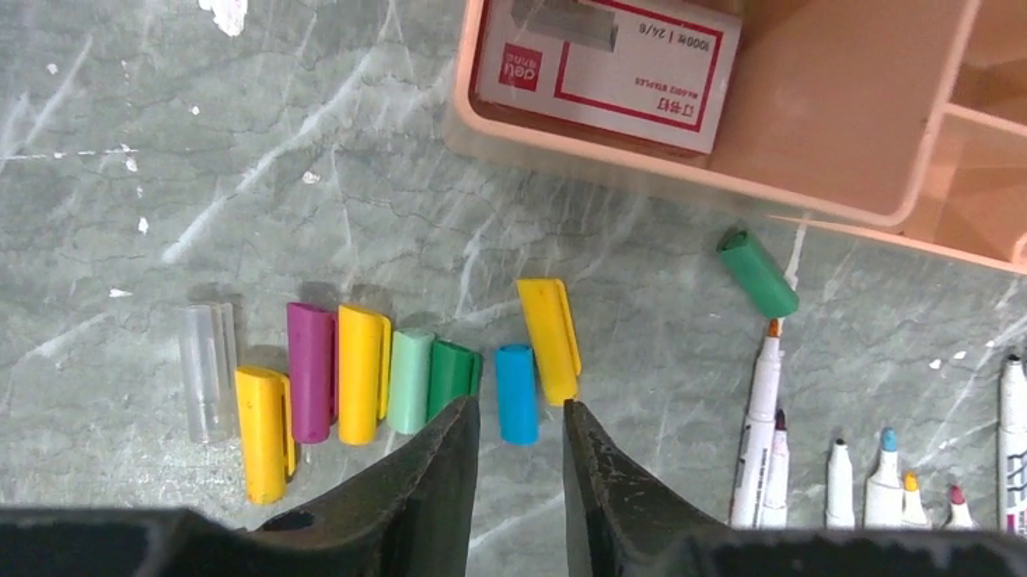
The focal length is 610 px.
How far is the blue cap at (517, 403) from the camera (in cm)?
19.7
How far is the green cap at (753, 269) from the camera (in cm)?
20.1
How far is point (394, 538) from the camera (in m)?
0.069
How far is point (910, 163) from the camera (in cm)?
10.8
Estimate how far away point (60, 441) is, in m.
0.175
